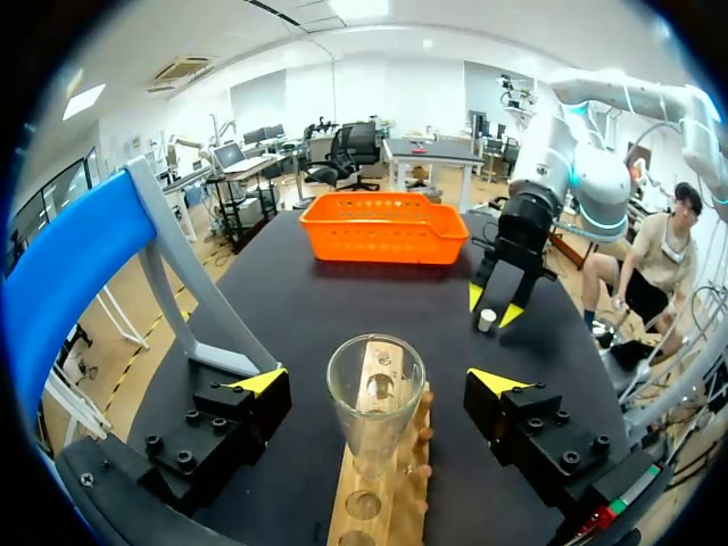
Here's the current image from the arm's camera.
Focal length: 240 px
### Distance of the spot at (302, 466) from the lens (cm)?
about 17.9 centimetres

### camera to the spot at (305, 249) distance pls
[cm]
about 48.6 centimetres

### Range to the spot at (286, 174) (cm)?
about 411.7 centimetres

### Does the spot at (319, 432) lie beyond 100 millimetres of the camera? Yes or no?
yes

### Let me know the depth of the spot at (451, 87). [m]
about 3.412 metres

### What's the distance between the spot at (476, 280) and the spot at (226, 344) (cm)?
about 36.9 centimetres

